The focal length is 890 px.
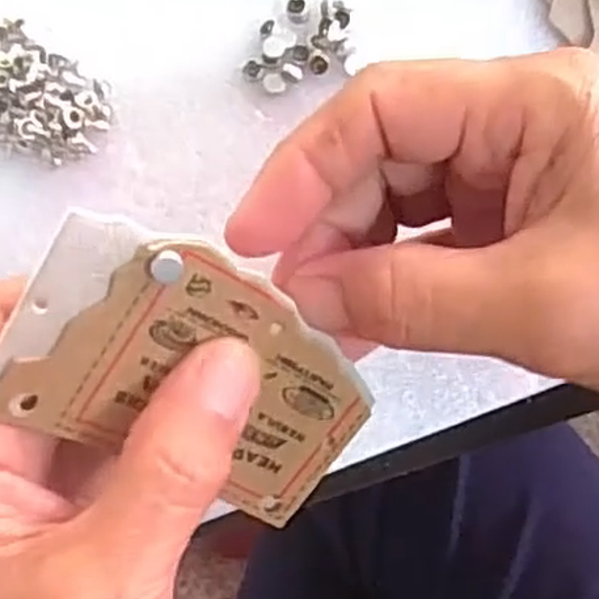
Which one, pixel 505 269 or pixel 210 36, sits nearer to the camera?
pixel 505 269

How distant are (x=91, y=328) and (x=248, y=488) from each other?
0.058 m

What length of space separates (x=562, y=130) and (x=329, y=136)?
4.9cm

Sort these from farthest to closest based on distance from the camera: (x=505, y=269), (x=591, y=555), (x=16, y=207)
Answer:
(x=591, y=555) → (x=16, y=207) → (x=505, y=269)

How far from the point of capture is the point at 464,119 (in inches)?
7.45

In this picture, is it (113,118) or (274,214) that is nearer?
(274,214)

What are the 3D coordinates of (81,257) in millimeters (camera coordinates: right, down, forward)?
(-44, -8, 192)

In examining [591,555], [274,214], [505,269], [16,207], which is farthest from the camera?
[591,555]

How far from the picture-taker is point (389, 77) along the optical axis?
193 millimetres

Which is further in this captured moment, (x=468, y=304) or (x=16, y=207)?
(x=16, y=207)

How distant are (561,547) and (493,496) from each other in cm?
4.0

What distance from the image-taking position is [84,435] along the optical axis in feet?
0.694

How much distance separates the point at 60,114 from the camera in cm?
28.3

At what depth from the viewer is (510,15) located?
0.282 meters

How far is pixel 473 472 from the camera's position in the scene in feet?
1.388

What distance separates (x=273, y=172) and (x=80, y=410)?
0.228ft

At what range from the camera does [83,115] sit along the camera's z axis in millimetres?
285

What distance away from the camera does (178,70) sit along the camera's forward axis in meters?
0.289

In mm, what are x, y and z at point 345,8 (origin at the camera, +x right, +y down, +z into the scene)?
(15, -89, 285)

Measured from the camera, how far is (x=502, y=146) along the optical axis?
188 mm

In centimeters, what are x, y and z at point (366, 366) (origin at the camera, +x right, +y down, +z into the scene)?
(2.0, 2.0, 26.8)

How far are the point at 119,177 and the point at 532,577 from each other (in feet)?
0.877

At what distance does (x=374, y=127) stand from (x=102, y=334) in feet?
0.242
